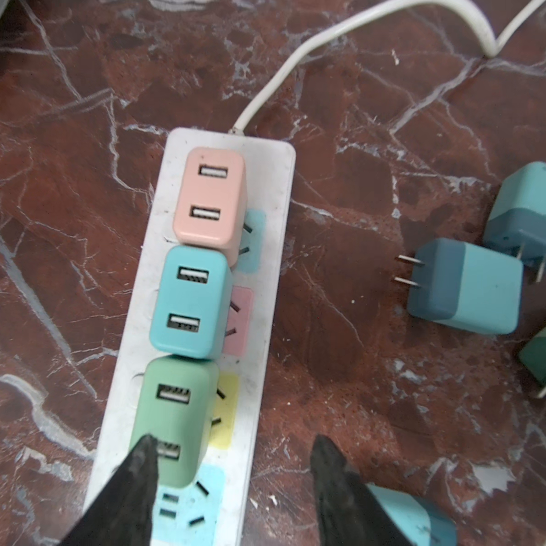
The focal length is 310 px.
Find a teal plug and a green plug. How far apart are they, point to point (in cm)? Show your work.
Teal plug: pixel (466, 281), depth ≈ 16.6 cm
Green plug: pixel (176, 401), depth ≈ 11.5 cm
Offset in the image plane ≈ 15.2 cm
Depth offset = 16.6 − 11.5 = 5.1 cm
Straight-line distance = √(offset in the image plane² + depth offset²) = √(15.2² + 5.1²) = 16.0 cm
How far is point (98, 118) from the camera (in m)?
0.229
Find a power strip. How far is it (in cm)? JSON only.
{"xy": [206, 514], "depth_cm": 14.8}
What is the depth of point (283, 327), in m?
0.192
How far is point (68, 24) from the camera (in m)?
0.248
